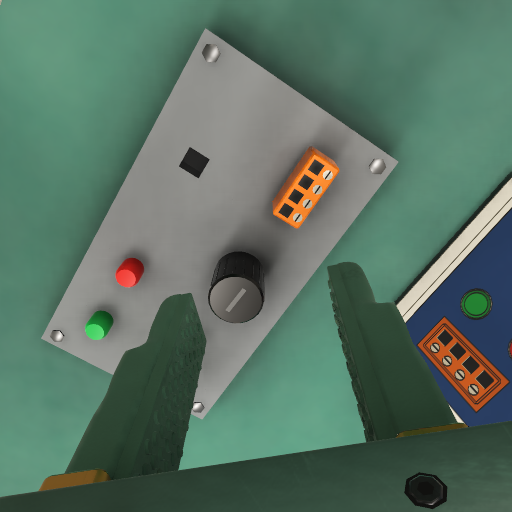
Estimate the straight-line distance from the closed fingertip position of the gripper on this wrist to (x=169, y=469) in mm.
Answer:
64

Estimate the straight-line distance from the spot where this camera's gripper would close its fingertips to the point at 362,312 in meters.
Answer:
0.045

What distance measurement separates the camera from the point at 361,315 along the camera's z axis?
113 mm

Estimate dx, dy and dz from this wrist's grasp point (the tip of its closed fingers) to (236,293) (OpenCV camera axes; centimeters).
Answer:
(-1.2, 0.1, 5.7)

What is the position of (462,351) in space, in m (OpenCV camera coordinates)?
(0.100, 0.046, 0.220)

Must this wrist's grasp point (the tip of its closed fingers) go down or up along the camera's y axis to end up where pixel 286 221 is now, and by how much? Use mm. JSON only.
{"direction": "up", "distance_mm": 32}

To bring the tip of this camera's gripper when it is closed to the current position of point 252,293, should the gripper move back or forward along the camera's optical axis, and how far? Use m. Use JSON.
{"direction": "forward", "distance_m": 0.057}

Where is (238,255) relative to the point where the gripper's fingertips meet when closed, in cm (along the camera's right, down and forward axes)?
(-1.2, -1.7, 7.4)

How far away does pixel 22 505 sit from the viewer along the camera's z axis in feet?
0.214

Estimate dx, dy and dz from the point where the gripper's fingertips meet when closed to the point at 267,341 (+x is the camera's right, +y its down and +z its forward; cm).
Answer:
(0.4, 3.4, 11.8)

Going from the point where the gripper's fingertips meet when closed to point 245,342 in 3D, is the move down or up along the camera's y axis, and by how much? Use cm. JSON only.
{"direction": "down", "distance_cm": 3.2}

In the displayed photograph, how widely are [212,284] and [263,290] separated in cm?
2.4

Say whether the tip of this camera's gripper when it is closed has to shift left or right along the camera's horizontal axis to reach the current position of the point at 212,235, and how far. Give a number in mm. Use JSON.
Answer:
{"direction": "left", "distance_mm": 25}

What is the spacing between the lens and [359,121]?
0.220 m

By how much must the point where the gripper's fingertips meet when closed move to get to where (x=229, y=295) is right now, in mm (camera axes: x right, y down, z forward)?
(-15, 2, 57)

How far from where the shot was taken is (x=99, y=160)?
0.757ft

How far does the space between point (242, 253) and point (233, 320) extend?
0.035 metres

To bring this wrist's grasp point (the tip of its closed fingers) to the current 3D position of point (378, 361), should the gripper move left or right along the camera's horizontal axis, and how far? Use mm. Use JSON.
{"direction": "right", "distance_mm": 23}

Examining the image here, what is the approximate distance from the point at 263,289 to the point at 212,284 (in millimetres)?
24

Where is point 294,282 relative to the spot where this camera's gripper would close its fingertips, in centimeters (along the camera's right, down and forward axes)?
(1.7, -0.2, 8.5)
